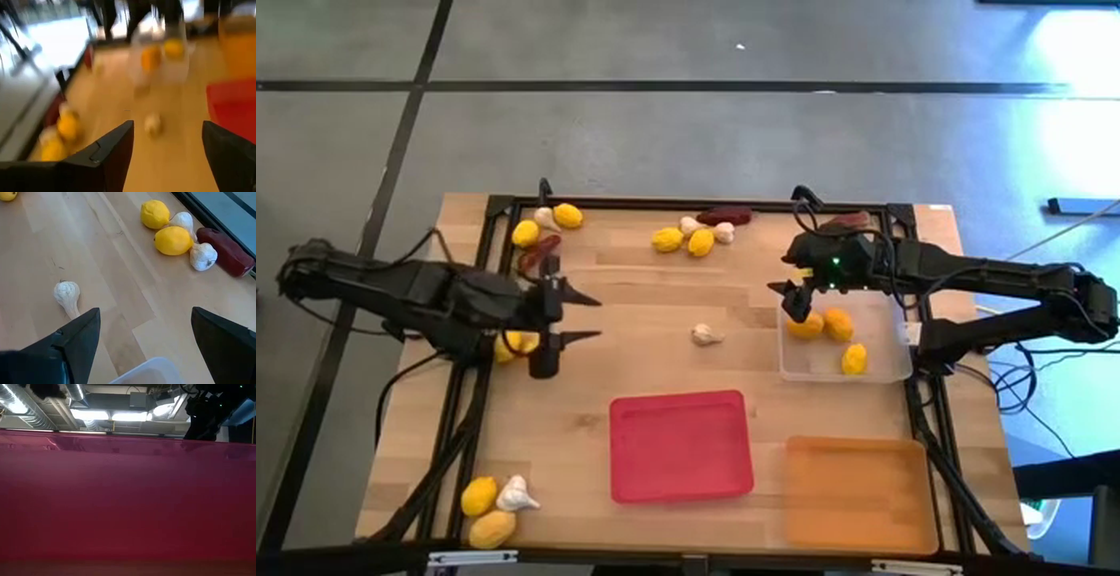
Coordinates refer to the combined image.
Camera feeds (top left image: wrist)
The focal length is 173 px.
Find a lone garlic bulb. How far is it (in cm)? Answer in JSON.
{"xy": [152, 123], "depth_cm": 39.0}
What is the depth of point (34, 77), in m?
2.294
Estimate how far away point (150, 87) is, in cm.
52.4
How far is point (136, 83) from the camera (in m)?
0.534
